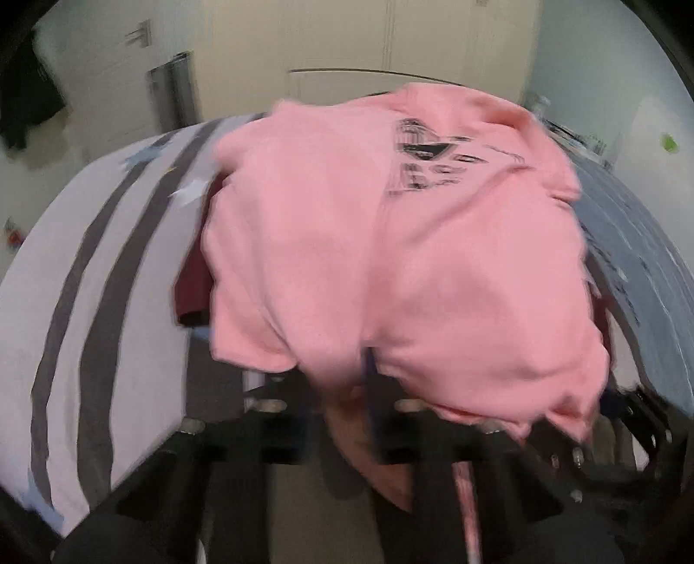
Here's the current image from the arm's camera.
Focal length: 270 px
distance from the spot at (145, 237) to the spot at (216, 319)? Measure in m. 0.158 metres
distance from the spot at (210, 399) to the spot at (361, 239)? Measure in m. 0.112 metres
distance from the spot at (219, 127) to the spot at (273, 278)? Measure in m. 0.439 metres
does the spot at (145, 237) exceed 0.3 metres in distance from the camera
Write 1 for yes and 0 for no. 0
